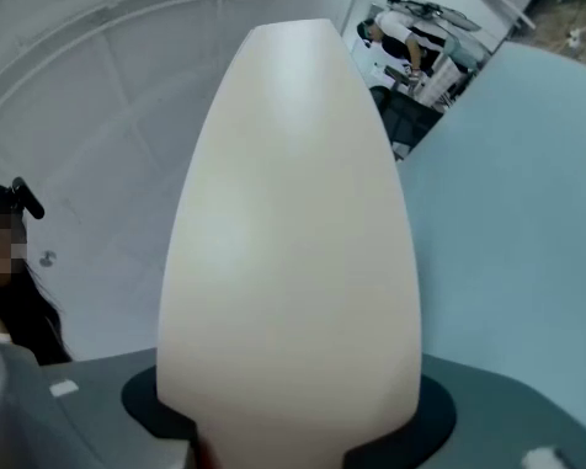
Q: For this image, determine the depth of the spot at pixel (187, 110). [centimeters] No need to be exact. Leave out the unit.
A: 252
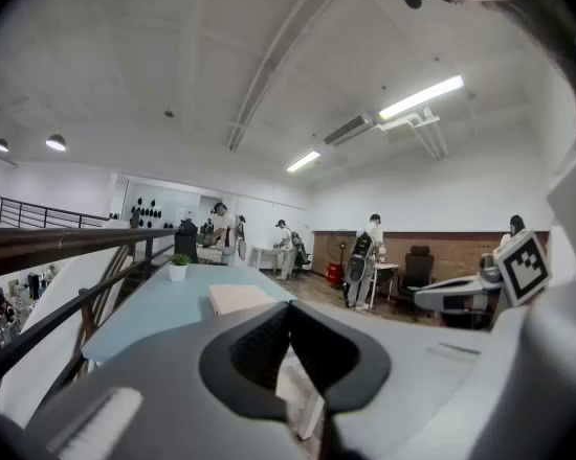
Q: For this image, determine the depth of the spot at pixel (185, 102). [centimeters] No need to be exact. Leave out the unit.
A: 235
